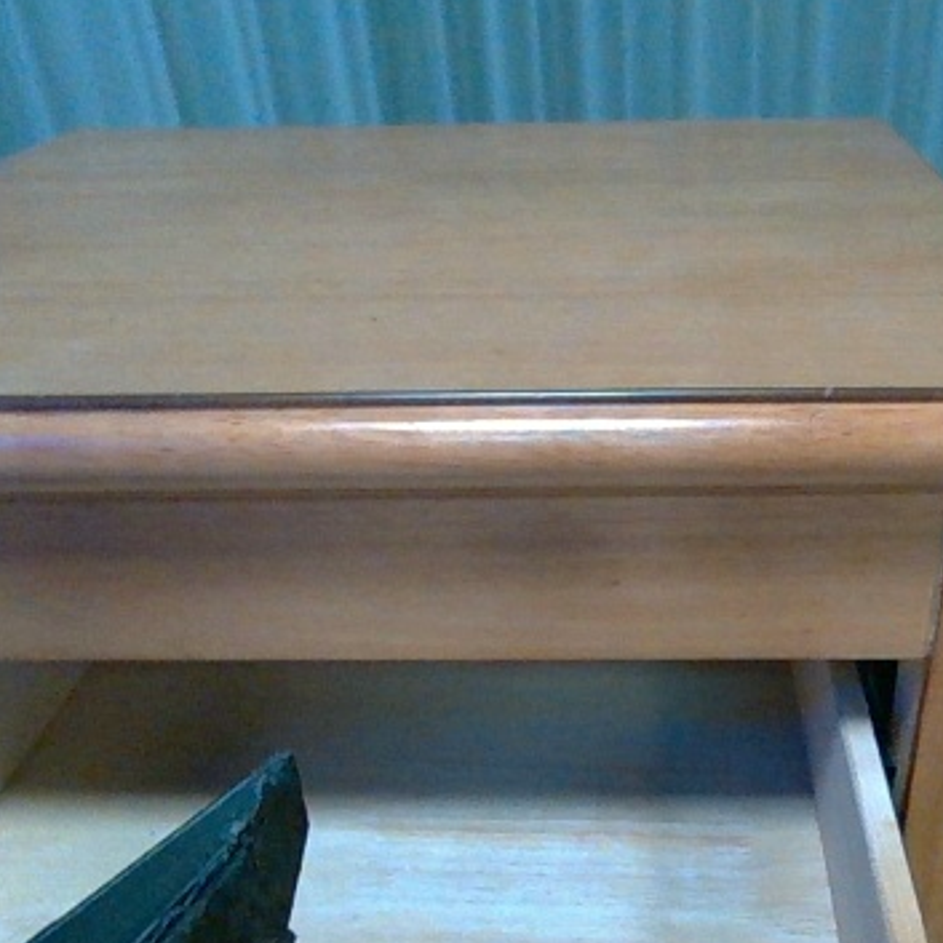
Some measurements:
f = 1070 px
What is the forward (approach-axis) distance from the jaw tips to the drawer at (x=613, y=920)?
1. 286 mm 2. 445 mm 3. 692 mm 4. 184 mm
4. 184 mm
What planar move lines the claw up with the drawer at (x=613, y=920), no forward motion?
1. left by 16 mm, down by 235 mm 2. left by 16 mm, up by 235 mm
1. left by 16 mm, down by 235 mm
